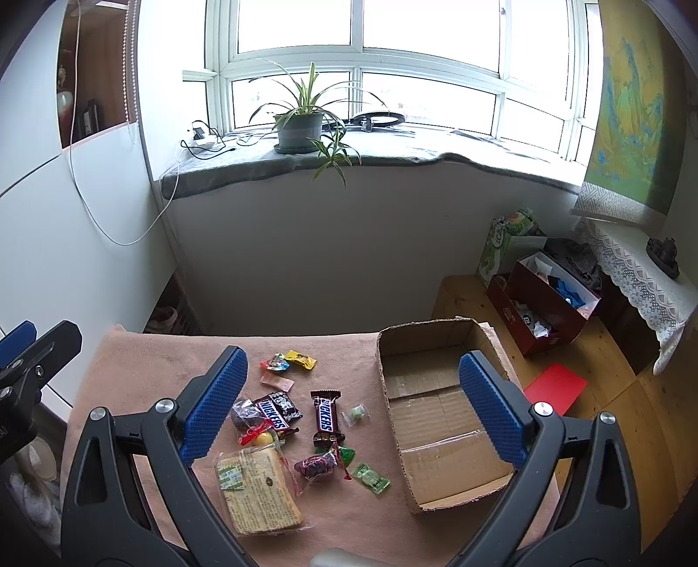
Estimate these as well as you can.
Comparing how far the biscuit pack seen at (262, 493) and the plant seen at (301, 127) are from the camera, the farther is the plant.
In this photo, of the surface at (227, 221) and the cloth seen at (144, 367), the one closer to the camera is the cloth seen at (144, 367).
The range offset of the surface at (323, 312) beyond the empty box seen at (432, 419) is 704 millimetres.
Of the surface at (238, 167) and the surface at (438, 363), the more remote from the camera is the surface at (238, 167).
In this image, the depth of the surface at (394, 403) is roughly 352 millimetres.
The camera is separated from the surface at (368, 437) by 317 millimetres.
The distance between the camera and the surface at (511, 131) comes out to 1348 millimetres.
